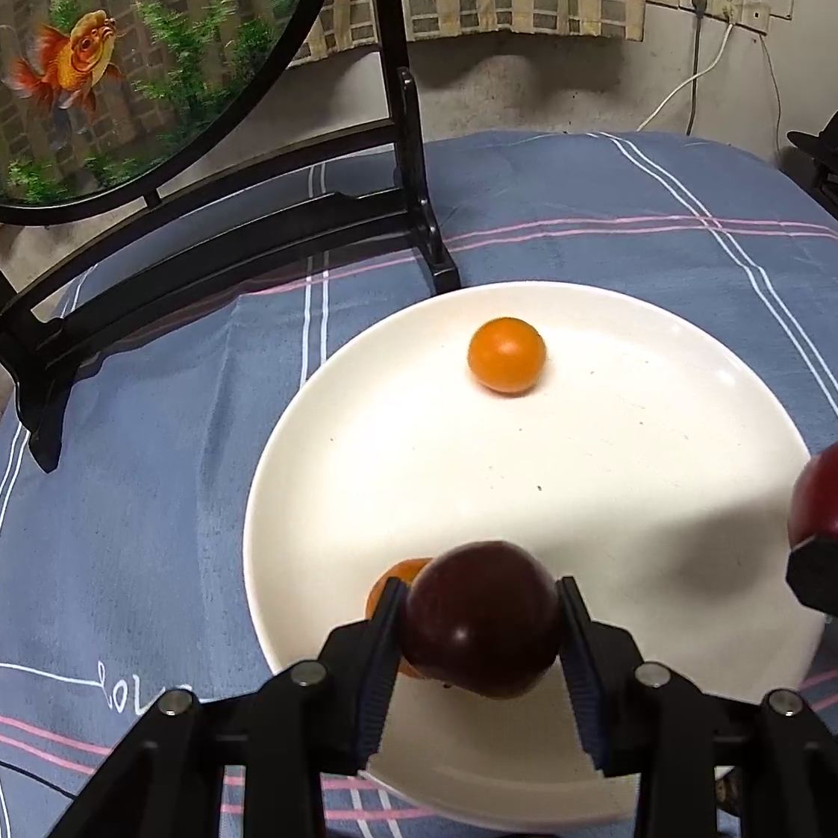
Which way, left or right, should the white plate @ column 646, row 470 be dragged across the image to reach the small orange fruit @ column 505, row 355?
left
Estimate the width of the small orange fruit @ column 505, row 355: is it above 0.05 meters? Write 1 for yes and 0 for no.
0
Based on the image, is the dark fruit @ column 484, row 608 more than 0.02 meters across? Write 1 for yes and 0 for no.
1
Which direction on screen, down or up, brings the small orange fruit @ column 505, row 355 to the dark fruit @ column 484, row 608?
down
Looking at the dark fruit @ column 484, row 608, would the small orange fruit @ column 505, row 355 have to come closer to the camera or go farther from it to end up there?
closer
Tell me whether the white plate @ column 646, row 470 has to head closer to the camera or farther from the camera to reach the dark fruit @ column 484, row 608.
closer
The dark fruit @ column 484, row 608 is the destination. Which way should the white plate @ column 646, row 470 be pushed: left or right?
left
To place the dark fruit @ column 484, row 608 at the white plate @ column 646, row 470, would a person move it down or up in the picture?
up
